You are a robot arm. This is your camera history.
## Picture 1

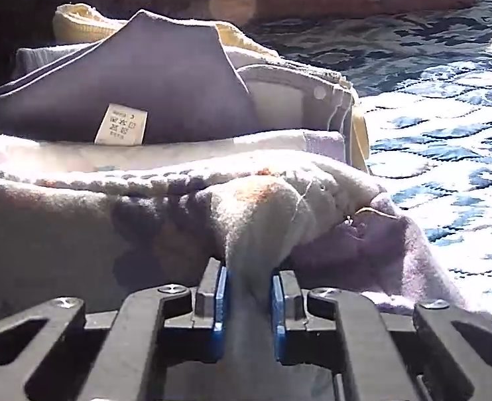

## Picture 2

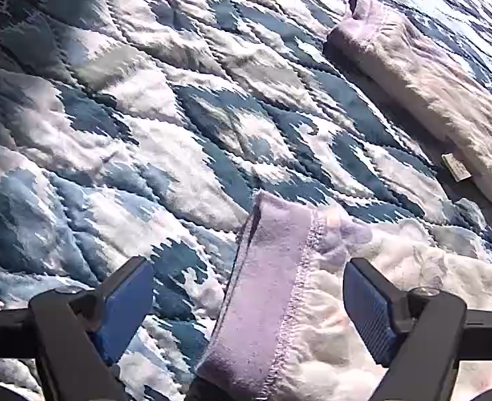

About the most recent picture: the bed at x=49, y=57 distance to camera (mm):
210
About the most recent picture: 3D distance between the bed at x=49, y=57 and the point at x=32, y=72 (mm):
13
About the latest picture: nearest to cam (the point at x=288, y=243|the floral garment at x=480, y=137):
point at x=288, y=243
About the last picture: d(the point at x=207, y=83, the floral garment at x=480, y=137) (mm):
202
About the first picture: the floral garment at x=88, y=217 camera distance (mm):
171
